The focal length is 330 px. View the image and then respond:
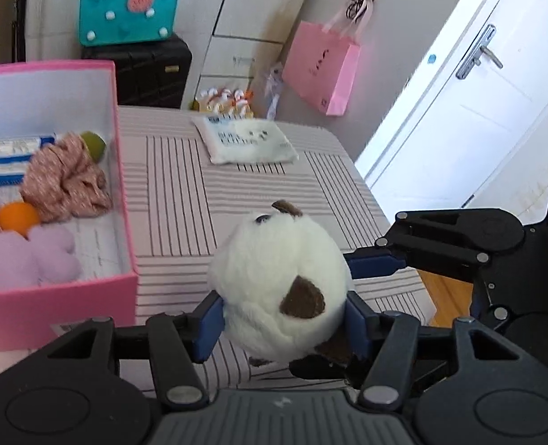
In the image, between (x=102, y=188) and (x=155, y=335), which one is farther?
(x=102, y=188)

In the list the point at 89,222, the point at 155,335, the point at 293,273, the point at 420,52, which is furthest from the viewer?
the point at 420,52

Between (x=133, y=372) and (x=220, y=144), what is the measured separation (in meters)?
0.30

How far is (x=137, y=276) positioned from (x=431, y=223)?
18.2 cm

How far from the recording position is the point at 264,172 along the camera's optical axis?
1.543ft

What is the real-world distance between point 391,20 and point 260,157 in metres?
0.75

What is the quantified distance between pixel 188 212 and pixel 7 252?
0.21 m

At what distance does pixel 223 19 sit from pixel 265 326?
1.25m

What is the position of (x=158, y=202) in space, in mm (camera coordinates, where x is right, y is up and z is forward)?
(-131, 23, 366)

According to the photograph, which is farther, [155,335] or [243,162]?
[243,162]

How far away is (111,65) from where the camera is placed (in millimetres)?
323

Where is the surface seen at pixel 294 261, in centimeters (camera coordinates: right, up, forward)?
(0.9, -1.7, 14.7)

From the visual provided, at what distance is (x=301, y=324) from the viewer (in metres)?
0.14

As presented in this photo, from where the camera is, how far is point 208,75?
1.26 metres

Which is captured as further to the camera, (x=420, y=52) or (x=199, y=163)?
(x=420, y=52)

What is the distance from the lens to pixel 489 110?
1031 mm

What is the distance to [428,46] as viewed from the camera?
2.484ft

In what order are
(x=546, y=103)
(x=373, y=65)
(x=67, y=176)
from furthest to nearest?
(x=546, y=103), (x=373, y=65), (x=67, y=176)

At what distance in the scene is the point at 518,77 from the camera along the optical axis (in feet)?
3.03

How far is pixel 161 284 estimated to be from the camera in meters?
0.30

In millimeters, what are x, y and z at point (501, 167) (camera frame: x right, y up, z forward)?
(1164, 283, 1412)

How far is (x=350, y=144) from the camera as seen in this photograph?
1.07 meters

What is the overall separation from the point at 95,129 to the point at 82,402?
0.41m
